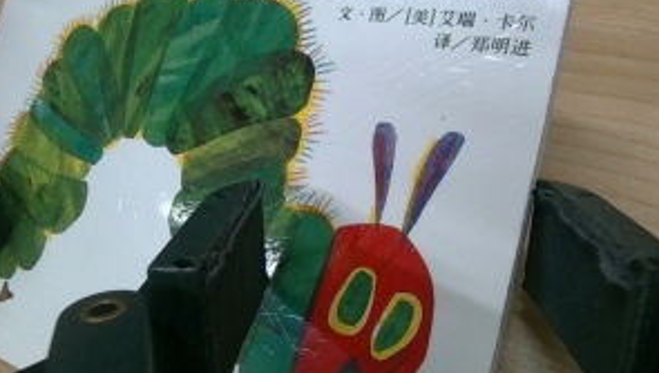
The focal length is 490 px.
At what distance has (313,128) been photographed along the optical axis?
95 millimetres

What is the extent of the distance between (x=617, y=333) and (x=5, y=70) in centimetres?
18.7

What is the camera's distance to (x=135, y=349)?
5.5 cm

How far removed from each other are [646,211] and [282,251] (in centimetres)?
8.7

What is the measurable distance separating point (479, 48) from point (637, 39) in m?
0.08

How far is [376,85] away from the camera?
91mm

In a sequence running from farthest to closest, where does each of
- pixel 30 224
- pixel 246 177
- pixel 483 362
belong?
pixel 30 224, pixel 246 177, pixel 483 362

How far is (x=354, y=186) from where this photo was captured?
9.0 centimetres

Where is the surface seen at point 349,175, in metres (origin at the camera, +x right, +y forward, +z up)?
(0.004, 0.091, 0.002)

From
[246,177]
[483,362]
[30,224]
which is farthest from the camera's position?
[30,224]

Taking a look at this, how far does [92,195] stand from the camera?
0.409 feet

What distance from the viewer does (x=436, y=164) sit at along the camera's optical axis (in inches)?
3.32

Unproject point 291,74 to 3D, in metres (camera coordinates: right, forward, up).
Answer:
(-0.008, 0.100, 0.023)

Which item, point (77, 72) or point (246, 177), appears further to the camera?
point (77, 72)

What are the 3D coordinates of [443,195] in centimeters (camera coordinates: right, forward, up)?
(2.0, 8.3, -0.2)

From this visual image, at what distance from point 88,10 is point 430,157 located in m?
0.12

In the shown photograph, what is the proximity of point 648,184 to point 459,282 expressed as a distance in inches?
2.70

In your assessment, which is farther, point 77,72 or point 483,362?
point 77,72

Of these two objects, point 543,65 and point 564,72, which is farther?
point 564,72

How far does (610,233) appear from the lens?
68 mm

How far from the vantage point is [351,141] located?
0.09m

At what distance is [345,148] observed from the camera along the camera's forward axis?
3.61 inches

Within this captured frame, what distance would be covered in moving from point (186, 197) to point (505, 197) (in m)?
0.07
